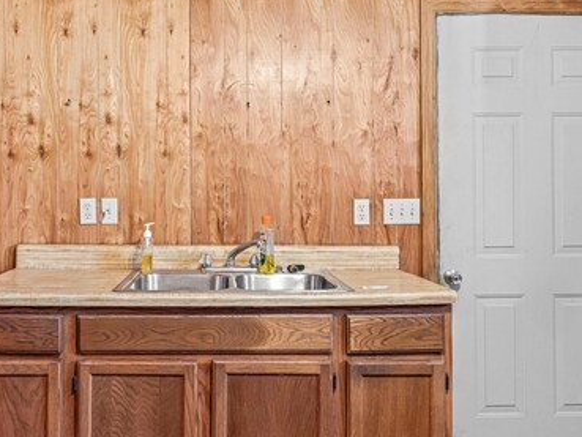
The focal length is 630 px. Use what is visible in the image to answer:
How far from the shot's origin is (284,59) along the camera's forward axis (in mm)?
2775

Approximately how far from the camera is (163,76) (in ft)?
8.93

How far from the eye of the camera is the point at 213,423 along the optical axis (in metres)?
2.13

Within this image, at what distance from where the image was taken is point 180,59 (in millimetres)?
2726

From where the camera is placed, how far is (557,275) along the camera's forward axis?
9.51 ft

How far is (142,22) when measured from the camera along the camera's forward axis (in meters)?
2.69

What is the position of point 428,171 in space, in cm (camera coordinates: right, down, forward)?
(60, -21, 283)

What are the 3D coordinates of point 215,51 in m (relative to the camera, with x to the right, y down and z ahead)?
(-0.33, -0.74, 2.74)

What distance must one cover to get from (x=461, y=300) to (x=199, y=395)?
1.30 meters

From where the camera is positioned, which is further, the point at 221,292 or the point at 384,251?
the point at 384,251

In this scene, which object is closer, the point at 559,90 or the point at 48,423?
the point at 48,423

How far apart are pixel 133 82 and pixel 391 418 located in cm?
171

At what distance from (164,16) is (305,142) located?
0.83 m

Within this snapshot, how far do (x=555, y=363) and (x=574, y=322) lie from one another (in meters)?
0.20

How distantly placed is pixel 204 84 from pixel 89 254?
0.90 metres

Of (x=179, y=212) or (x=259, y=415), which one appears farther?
(x=179, y=212)

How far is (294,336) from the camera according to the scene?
7.06 ft

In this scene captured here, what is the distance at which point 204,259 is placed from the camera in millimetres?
2669

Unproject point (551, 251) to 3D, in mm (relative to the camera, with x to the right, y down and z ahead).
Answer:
(1139, 141, 2897)

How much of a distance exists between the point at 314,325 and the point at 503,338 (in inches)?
44.7

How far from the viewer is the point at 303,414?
216 cm
